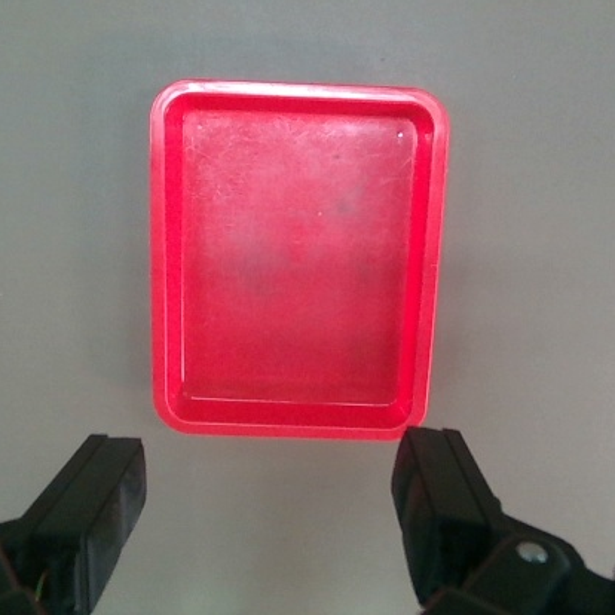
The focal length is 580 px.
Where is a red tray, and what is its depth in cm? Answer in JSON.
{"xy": [296, 195], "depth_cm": 54.4}
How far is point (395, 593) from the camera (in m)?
0.623
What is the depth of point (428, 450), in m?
0.185
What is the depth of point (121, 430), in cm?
58.9
